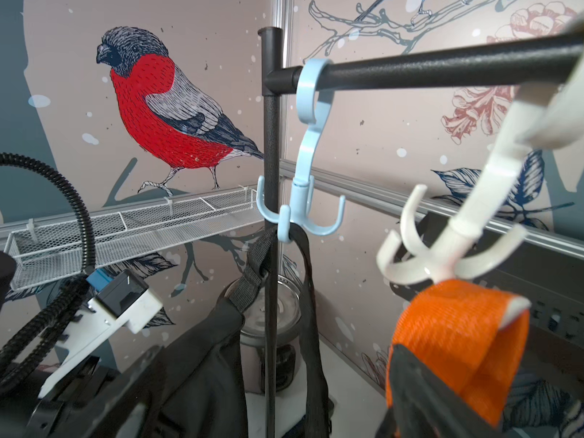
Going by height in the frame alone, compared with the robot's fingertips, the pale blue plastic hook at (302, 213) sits higher.
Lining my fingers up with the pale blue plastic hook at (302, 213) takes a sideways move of 2.0 cm to the right.
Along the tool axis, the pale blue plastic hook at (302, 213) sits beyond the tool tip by 13.0 cm.
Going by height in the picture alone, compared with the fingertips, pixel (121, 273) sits higher.
